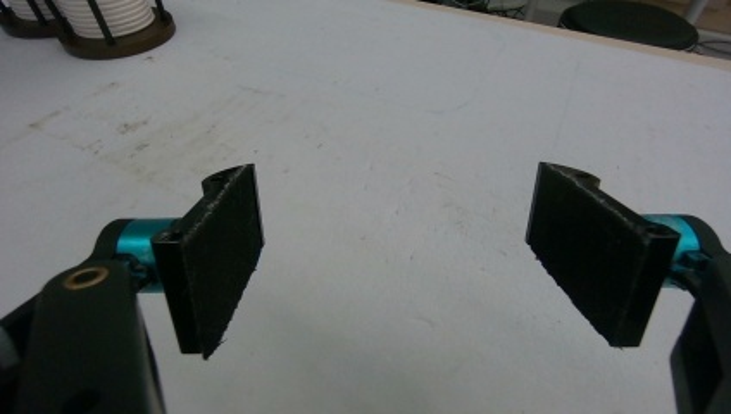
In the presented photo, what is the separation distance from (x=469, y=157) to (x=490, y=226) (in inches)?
2.41

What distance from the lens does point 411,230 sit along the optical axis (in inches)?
8.42

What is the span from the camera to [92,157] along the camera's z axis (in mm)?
259

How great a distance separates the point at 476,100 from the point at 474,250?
15.2 centimetres

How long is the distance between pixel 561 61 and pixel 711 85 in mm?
122

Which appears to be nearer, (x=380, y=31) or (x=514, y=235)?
(x=514, y=235)

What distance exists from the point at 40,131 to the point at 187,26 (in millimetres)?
198

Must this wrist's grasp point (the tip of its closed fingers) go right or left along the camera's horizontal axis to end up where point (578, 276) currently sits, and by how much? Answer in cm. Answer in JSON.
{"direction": "right", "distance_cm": 4.3}

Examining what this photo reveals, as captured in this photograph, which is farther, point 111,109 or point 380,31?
point 380,31

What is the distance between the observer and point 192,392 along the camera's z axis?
0.511 feet

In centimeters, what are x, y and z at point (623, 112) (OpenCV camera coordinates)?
(20.4, -7.4, 29.4)

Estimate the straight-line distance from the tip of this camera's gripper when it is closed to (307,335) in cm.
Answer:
8.7

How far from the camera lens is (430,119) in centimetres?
28.6

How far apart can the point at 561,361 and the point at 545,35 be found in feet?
1.15

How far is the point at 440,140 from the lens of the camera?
0.27 meters

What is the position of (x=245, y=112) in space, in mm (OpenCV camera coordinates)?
(-94, -74, 295)

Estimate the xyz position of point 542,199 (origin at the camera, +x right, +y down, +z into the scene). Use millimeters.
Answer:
(51, -2, 107)

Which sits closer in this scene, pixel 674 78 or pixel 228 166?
pixel 228 166

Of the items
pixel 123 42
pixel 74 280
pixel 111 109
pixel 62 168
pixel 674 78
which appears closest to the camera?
pixel 74 280

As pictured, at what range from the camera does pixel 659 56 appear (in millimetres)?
361

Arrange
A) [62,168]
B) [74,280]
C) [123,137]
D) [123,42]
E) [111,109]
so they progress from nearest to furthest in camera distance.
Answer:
[74,280]
[62,168]
[123,137]
[111,109]
[123,42]

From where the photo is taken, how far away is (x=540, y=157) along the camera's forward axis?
25.7 cm

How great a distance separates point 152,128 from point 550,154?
0.29 meters

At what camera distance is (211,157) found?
258 millimetres

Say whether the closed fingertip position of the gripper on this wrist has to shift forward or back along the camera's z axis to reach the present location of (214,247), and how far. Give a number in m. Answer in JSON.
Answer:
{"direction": "back", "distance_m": 0.030}

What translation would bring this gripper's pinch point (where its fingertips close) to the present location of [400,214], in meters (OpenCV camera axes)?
(0.012, -0.002, 0.109)

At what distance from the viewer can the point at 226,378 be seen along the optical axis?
0.16m
